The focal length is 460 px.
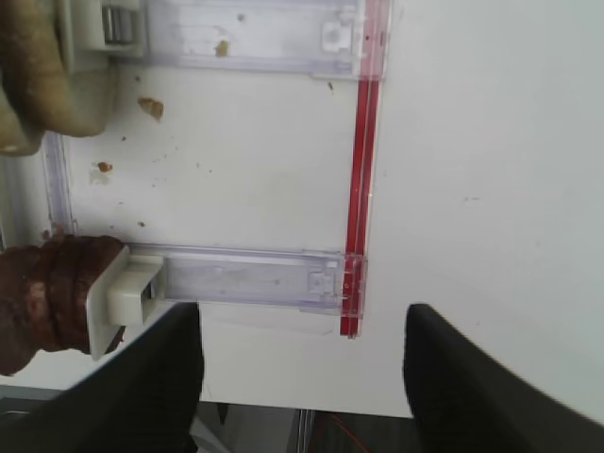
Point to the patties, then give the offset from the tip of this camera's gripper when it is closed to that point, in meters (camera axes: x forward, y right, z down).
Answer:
[47,298], offset (0.093, -0.117, 0.007)

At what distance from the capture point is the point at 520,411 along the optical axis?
0.071m

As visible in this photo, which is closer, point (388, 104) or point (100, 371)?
point (100, 371)

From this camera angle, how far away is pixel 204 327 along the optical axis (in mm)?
277

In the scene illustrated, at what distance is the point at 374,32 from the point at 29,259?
0.194 m

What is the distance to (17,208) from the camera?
0.256 metres

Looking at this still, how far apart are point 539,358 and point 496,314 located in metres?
0.039

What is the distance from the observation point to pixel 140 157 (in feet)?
0.806

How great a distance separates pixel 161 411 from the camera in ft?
0.298

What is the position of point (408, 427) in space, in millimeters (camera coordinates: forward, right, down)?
(306, 68, 142)

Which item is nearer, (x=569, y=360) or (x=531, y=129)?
(x=531, y=129)

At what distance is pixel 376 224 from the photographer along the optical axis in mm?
250

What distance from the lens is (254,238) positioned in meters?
0.256

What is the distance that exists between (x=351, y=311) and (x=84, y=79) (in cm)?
18.0

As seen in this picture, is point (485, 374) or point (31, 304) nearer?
point (485, 374)

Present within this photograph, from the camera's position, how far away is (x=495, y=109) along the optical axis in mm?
228

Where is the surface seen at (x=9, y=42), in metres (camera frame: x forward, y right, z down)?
(0.152, -0.097, -0.056)

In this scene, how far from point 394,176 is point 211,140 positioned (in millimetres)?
98
